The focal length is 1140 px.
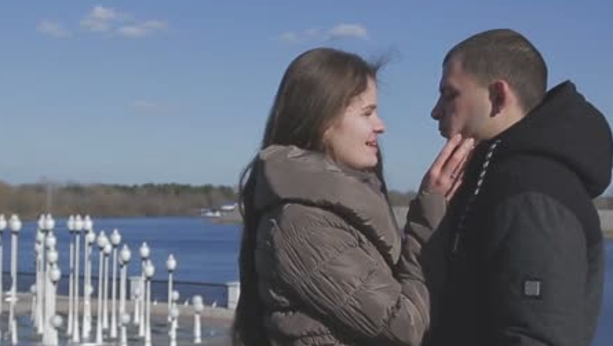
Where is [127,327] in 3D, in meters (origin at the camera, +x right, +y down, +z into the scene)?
(-2.61, 2.25, 16.59)

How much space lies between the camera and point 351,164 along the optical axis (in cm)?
303

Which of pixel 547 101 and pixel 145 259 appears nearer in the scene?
pixel 547 101

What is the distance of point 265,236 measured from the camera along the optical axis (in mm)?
2882

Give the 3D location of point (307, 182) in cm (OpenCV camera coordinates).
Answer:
(0, 2, 280)

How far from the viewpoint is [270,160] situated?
290 cm

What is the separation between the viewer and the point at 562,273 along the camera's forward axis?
7.90 feet

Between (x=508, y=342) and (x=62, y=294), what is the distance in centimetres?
2127

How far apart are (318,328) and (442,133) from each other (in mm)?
578

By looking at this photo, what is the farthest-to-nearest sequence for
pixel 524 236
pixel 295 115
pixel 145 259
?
pixel 145 259 > pixel 295 115 > pixel 524 236

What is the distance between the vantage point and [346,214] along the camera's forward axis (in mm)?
2795

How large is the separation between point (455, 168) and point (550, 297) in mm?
488

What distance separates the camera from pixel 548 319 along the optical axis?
7.83 feet

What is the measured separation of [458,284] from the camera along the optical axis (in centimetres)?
263

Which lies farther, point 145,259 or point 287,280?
point 145,259

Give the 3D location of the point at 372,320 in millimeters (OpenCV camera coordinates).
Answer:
(156, 348, 2687)

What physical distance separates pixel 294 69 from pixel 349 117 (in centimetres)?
19

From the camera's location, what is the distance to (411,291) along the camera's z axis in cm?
274

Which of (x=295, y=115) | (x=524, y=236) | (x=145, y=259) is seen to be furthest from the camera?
(x=145, y=259)

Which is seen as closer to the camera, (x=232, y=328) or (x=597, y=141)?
(x=597, y=141)

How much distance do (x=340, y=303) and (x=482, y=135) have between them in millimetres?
533

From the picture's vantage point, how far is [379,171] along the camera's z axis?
312 centimetres

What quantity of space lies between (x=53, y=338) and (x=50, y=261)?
110cm
